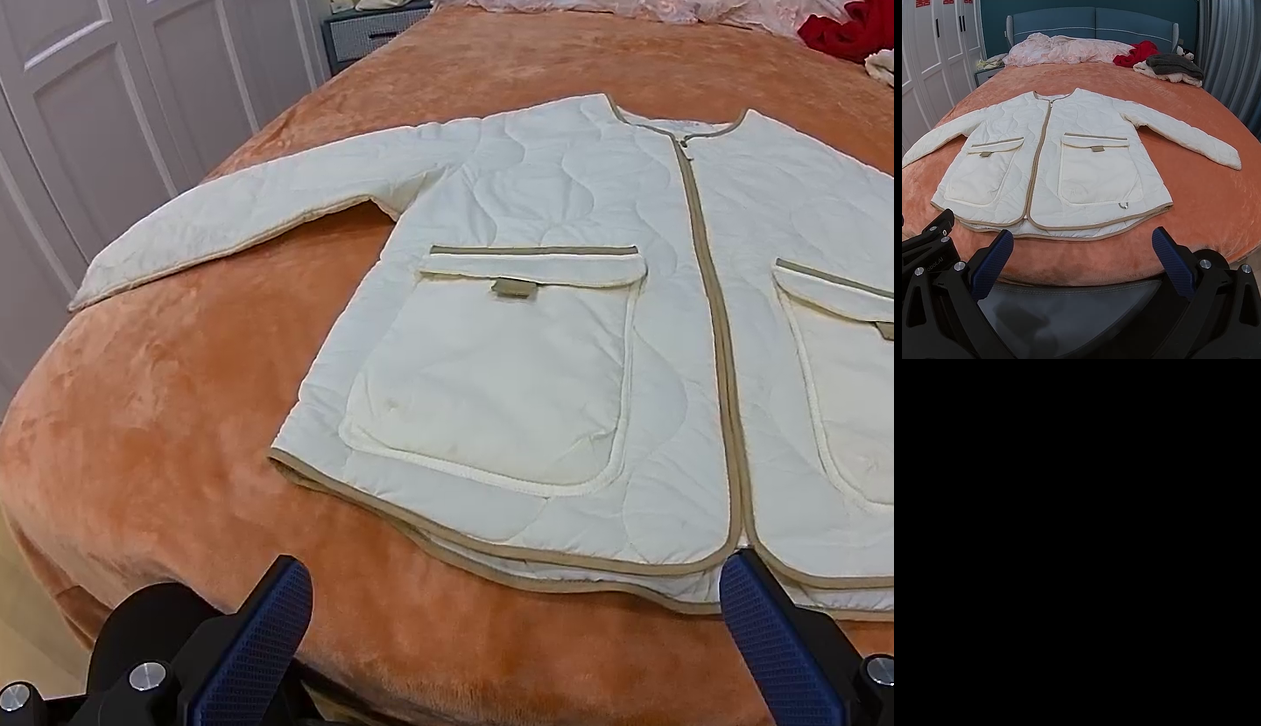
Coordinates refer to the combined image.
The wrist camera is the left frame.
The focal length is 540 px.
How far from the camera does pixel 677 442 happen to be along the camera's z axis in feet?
0.860

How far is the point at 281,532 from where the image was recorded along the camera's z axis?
0.284 m

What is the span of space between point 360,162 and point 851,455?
0.502 metres

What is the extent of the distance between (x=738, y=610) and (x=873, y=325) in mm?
323

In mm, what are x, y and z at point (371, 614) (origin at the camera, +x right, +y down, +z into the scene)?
(-41, 125, 250)

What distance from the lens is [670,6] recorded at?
1070 mm

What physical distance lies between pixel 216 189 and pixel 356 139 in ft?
0.557

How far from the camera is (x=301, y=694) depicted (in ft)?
0.889

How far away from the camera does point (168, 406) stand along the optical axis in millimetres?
364

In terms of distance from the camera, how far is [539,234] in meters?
0.417

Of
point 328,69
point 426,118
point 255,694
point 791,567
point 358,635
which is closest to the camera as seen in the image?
point 255,694

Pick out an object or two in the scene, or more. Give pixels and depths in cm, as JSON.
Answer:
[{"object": "orange bedspread", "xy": [164, 396], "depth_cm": 37.2}, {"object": "cream quilted jacket", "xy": [602, 316], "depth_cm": 33.4}]

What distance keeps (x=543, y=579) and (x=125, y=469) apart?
28.9cm

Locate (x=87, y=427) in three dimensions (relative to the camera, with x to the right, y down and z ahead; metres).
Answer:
(-0.291, 0.043, 0.366)

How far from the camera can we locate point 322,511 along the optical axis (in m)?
0.289

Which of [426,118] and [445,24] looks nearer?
[426,118]

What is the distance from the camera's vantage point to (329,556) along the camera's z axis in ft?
0.890

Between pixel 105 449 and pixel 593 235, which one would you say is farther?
pixel 593 235
